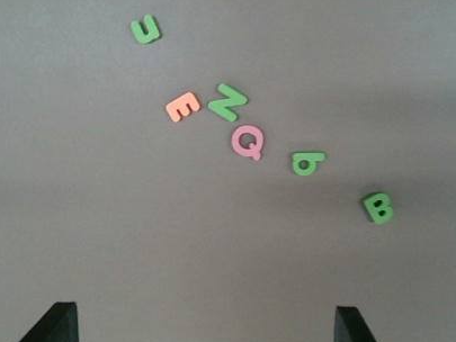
the pink letter @ column 251, row 151 physical width (mm): 33
camera depth of the pink letter @ column 251, row 151 (mm): 454
